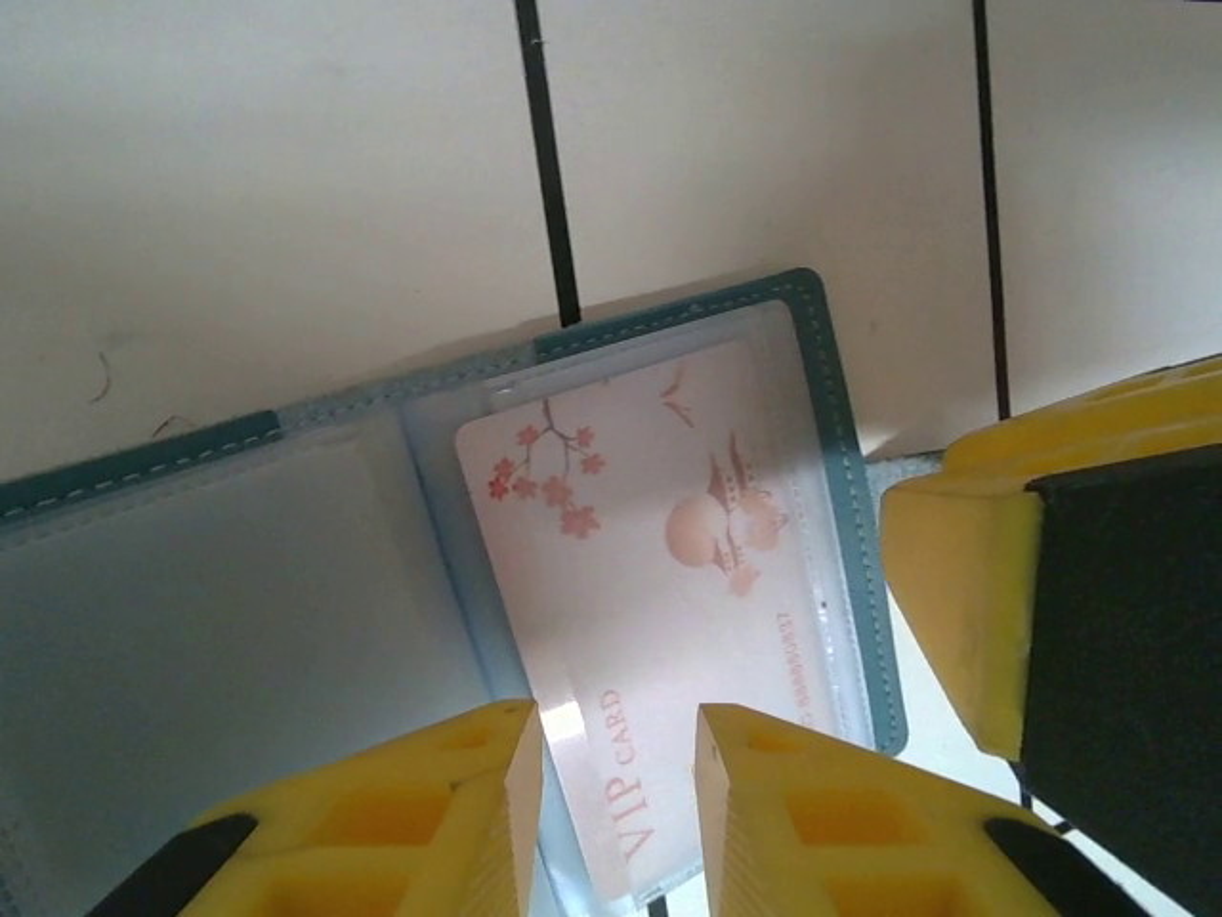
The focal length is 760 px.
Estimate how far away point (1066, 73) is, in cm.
16.7
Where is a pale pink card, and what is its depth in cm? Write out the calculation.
Location: (638, 511)
Edges: (525, 666), (810, 579)
Size in the image = √((810 - 525)² + (666 - 579)²) = 298 px
Actual size ≈ 5.6 cm
Distance from the camera = focal length · actual size / size in the image = 760 · 5.6 / 298 = 14.3 cm
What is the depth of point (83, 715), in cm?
10.6
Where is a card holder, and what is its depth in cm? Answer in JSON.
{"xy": [256, 597], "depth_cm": 11.3}
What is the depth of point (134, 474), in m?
0.106
